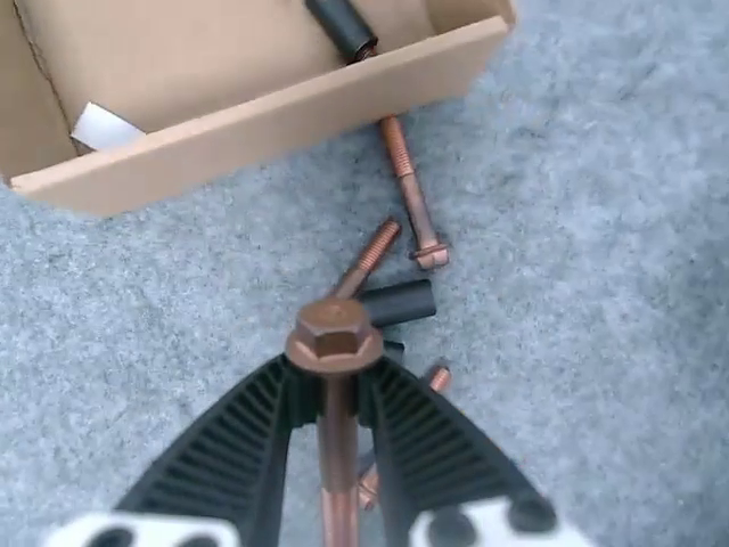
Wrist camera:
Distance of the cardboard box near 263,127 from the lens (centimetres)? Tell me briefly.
The depth of the cardboard box near 263,127 is 19.9 cm.

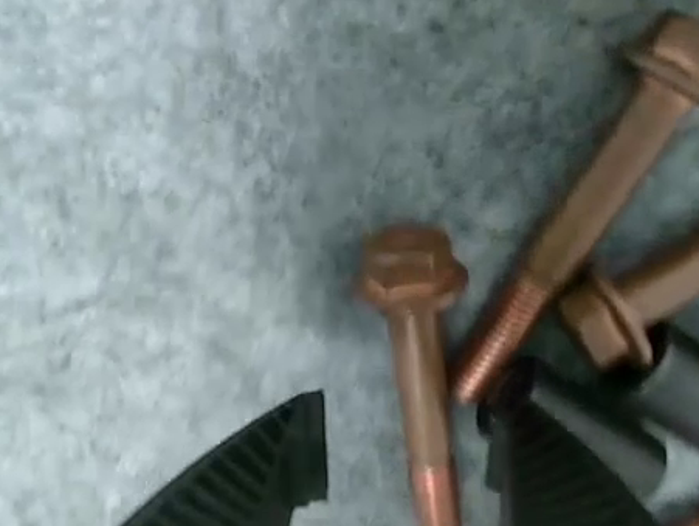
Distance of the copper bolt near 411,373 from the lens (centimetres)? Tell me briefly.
The depth of the copper bolt near 411,373 is 13.0 cm.

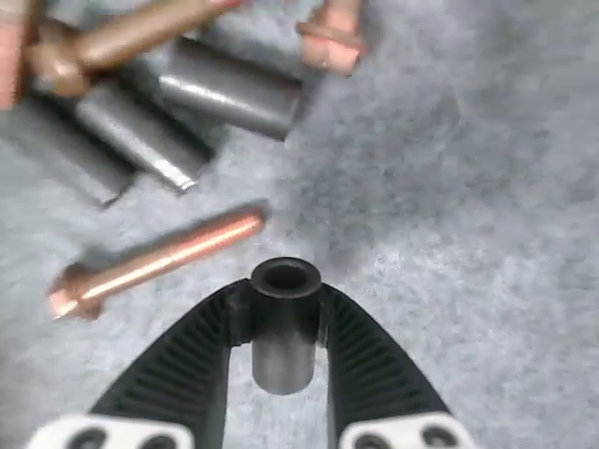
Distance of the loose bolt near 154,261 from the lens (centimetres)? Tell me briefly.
The depth of the loose bolt near 154,261 is 13.9 cm.

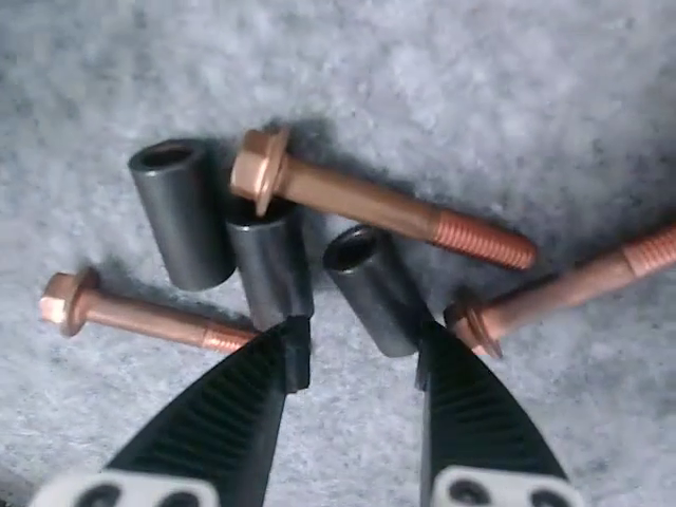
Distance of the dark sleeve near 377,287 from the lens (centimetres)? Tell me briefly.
The depth of the dark sleeve near 377,287 is 11.7 cm.

